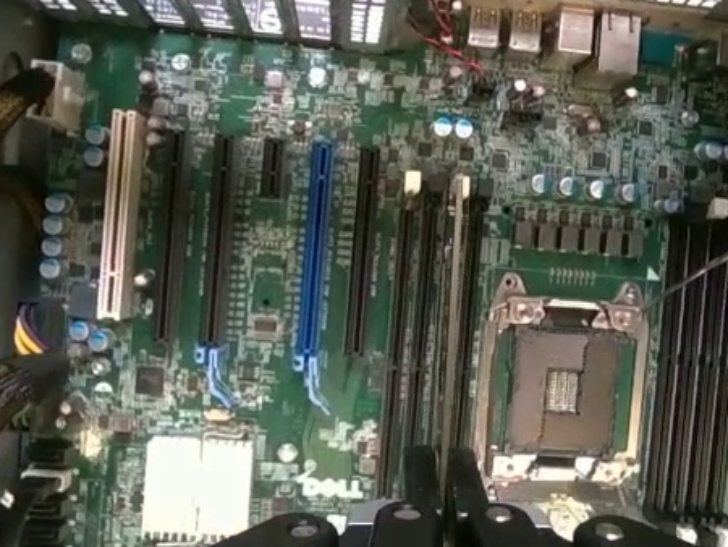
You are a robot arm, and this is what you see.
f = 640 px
Q1. Is pixel x=594, y=78 less than 0.4 m away from where the picture was taken?
A1. yes

Q2. What's the z-distance of the CPU socket seen at x=562, y=377 from the camera? Give it in metres.
A2. 0.285 m

Q3. I need the actual distance from pixel x=238, y=476 to pixel x=80, y=292, not the on-screen one. Give it in metres.
A3. 0.103 m

